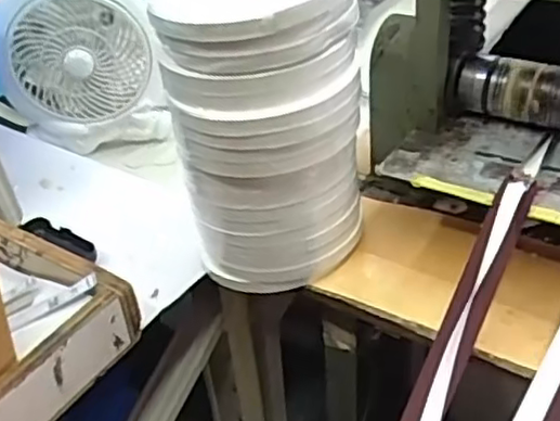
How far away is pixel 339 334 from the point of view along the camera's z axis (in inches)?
30.16

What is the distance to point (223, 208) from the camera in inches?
25.10

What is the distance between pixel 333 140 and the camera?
604mm

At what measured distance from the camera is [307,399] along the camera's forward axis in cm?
154.5

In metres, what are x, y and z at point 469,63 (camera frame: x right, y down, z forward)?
(0.188, -0.146, 0.708)

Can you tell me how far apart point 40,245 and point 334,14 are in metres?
0.352

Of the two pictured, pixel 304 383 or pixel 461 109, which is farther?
pixel 304 383

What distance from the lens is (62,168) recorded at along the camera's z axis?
0.892 meters

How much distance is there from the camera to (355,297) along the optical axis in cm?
66.5

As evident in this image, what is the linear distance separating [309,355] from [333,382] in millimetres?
782

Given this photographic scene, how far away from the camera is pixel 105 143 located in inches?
41.16

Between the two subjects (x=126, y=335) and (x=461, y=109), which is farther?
(x=461, y=109)

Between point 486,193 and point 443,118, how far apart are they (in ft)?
0.381

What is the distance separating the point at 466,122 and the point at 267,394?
535 mm

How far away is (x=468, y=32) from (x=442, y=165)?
0.452 ft

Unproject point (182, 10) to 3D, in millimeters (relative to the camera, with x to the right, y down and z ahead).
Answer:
(-77, -159, 563)

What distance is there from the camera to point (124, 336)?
63.5cm

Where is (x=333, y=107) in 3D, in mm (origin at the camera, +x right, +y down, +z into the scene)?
(43, -83, 578)

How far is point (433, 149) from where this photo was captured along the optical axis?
2.285ft

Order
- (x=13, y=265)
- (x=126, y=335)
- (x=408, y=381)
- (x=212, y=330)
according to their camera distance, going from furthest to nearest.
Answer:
(x=408, y=381) > (x=212, y=330) > (x=13, y=265) > (x=126, y=335)

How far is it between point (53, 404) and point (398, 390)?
1035 millimetres

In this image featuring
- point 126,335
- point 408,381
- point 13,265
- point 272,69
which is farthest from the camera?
point 408,381

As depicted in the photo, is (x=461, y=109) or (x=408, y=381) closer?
(x=461, y=109)
